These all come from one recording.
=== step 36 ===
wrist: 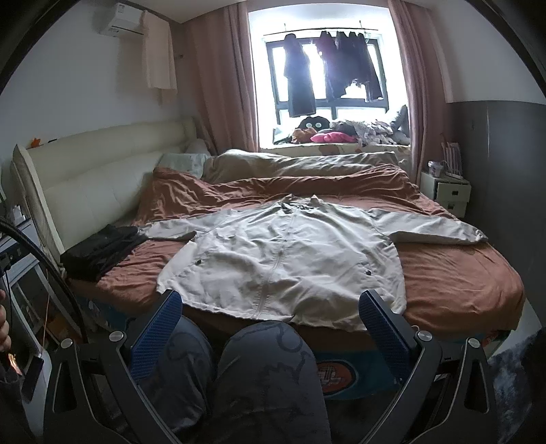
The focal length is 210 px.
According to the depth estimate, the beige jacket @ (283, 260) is 52.4 cm from the camera.
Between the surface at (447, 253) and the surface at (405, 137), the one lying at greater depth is the surface at (405, 137).
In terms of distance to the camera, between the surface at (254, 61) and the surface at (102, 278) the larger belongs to the surface at (254, 61).
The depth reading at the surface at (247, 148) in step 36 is 186.9 cm.
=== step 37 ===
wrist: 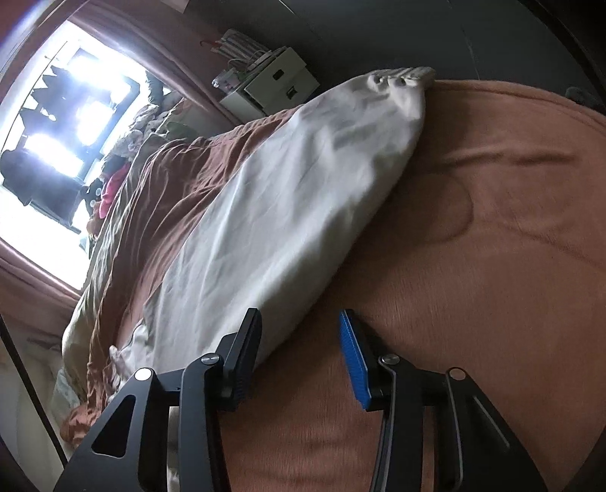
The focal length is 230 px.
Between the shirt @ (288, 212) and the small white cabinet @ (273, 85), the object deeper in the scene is the small white cabinet.
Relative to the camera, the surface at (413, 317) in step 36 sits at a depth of 30.7 cm.
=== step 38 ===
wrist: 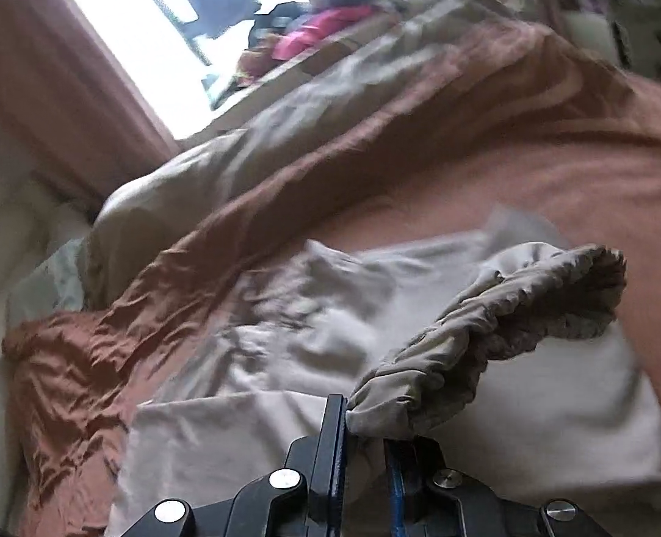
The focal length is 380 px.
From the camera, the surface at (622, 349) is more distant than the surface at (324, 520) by 13.5 cm.
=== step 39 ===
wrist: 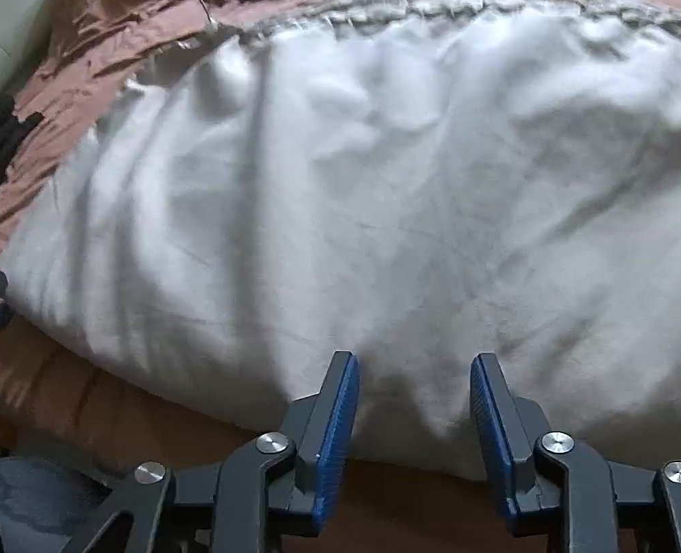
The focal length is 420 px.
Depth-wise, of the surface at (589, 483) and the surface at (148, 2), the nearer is the surface at (589, 483).
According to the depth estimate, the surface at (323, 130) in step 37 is 14.3 cm from the camera.
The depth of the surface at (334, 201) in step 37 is 11.5 cm.
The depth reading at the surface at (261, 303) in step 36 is 39.2 cm.
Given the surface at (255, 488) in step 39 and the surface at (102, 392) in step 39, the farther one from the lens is the surface at (102, 392) in step 39.
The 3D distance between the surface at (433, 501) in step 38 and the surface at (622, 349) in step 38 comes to 21.7 cm.
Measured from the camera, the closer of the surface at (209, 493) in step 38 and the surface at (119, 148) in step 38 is the surface at (209, 493) in step 38.
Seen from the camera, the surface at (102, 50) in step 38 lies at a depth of 108.2 cm.
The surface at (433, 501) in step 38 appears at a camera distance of 7.0 cm.
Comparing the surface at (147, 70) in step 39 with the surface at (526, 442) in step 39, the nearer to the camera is the surface at (526, 442) in step 39.
